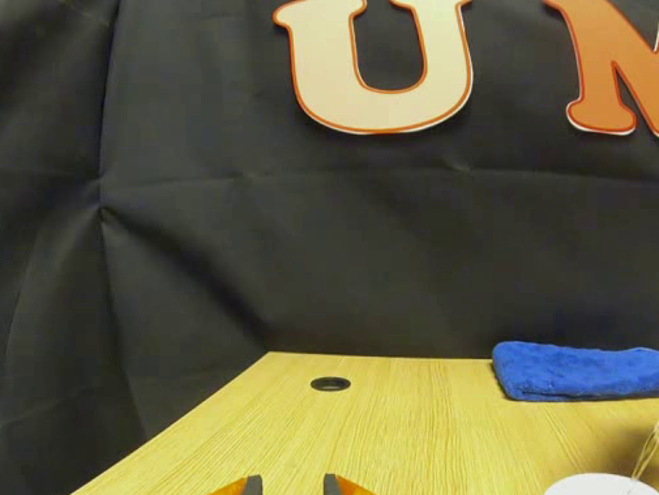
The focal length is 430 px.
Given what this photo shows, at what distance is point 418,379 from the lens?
599 mm

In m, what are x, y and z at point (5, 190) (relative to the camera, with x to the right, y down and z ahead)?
(-0.418, -0.107, 0.427)

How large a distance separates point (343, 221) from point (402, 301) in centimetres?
17.3

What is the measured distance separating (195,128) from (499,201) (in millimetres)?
496

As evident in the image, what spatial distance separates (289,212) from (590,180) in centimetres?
48.4

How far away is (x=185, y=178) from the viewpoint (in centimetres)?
65.2

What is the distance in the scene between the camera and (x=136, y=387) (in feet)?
2.241

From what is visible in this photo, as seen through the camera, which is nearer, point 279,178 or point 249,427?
point 249,427

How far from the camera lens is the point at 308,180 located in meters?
0.654

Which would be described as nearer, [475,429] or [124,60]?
[475,429]

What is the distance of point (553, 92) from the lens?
1.777ft

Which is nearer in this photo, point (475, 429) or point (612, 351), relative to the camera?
point (475, 429)

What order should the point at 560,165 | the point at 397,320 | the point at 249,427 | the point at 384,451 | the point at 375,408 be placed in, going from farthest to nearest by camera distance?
1. the point at 397,320
2. the point at 560,165
3. the point at 375,408
4. the point at 249,427
5. the point at 384,451

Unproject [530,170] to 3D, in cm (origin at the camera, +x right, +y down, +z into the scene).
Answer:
(30.5, -14.2, 57.7)

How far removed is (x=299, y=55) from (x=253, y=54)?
3.00 inches

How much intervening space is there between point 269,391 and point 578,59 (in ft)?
2.488

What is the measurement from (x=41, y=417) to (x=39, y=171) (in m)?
0.405

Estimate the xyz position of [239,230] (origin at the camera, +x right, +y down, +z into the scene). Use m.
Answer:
(-0.145, -0.033, 0.666)

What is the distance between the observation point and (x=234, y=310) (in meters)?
0.694

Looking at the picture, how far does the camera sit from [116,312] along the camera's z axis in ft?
2.157

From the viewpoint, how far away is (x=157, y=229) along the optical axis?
65.1 centimetres

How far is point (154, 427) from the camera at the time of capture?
0.699 m

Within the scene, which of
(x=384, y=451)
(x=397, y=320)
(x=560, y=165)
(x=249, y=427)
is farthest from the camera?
(x=397, y=320)
